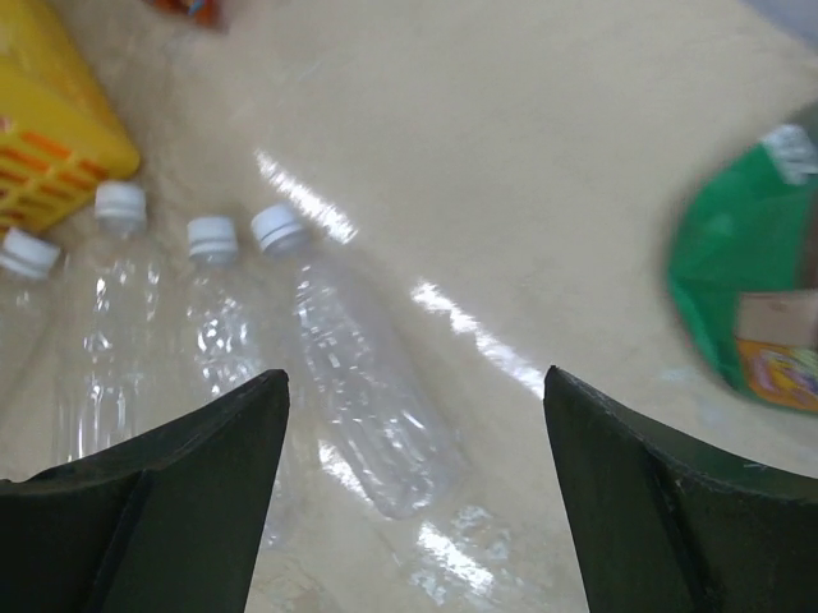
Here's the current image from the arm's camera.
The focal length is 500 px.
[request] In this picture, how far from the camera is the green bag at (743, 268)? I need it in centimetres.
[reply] about 28.4cm
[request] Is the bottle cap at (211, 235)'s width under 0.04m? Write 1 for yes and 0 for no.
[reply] 1
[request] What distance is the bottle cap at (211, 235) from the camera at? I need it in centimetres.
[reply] about 32.2cm
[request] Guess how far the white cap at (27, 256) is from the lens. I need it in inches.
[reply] about 12.9in
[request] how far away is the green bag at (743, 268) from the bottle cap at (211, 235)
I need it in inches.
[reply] about 12.7in
